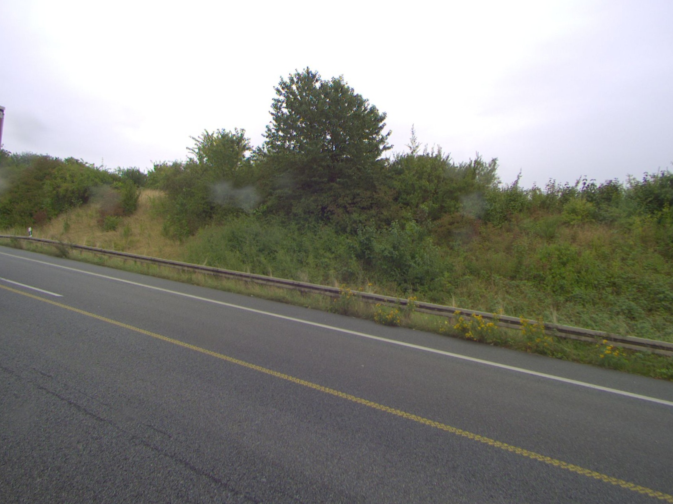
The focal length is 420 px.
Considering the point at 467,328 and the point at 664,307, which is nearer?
the point at 467,328

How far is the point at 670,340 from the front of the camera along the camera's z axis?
35.1 feet

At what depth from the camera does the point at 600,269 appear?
15.8 meters

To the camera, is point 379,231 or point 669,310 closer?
point 669,310

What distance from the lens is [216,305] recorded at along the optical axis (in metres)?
11.2

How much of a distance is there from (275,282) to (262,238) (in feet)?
18.1

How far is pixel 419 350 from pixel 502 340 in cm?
355

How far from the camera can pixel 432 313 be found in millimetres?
12449

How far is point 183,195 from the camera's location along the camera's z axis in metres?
26.5

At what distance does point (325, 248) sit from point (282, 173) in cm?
786

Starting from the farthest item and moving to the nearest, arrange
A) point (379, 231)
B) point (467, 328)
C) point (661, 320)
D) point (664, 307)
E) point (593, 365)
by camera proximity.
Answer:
point (379, 231)
point (664, 307)
point (661, 320)
point (467, 328)
point (593, 365)

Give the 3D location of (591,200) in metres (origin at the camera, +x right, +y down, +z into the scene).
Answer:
(11.65, -2.24, 19.76)

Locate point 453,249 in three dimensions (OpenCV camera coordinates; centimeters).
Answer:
(535, -11, 1944)

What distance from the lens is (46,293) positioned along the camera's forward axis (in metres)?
8.98

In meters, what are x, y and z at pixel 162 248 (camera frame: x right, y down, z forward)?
(-10.58, -0.24, 24.62)

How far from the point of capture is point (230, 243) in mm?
21316

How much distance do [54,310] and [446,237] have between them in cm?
1675

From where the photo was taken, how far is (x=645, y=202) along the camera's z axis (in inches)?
736

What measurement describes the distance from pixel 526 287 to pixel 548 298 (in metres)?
0.79

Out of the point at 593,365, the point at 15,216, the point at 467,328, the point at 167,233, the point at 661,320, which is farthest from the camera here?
the point at 15,216

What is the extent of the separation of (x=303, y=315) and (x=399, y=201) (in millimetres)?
12382

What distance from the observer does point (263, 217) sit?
2276cm

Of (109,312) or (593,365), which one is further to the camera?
(593,365)
